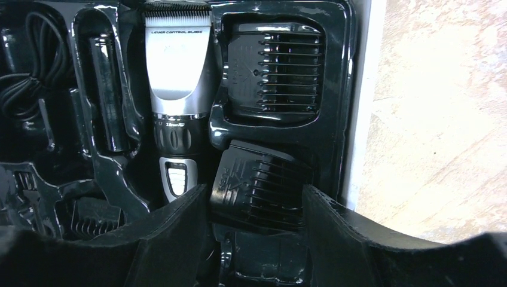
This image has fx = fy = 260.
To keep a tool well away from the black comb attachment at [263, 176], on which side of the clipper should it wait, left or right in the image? left
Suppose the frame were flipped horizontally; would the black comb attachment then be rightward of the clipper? no
